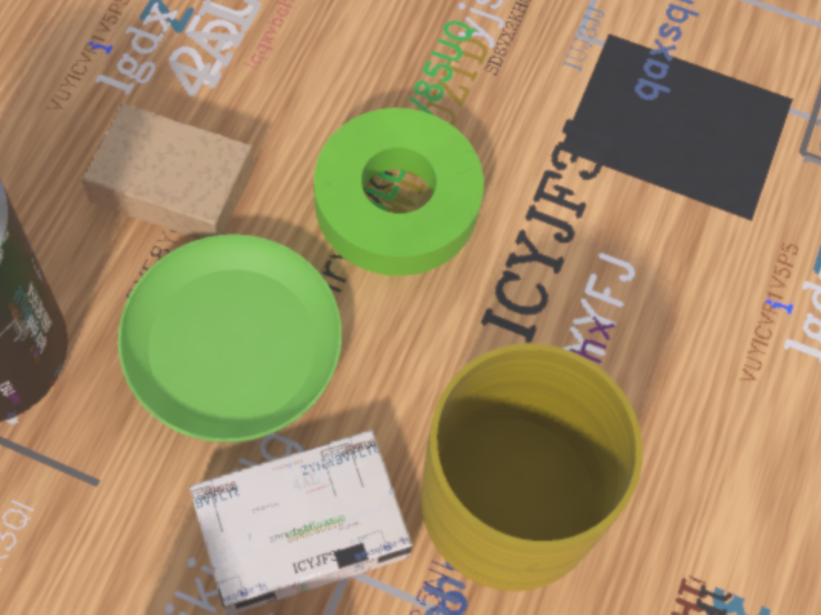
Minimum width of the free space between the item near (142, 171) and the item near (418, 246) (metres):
0.029
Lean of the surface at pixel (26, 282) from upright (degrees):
0
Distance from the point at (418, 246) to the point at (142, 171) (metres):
0.121
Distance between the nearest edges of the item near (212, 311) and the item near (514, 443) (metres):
0.048
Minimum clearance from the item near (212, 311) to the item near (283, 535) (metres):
0.012
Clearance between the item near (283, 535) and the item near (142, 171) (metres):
0.103
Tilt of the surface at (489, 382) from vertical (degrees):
1
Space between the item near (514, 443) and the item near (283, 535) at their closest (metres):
0.009
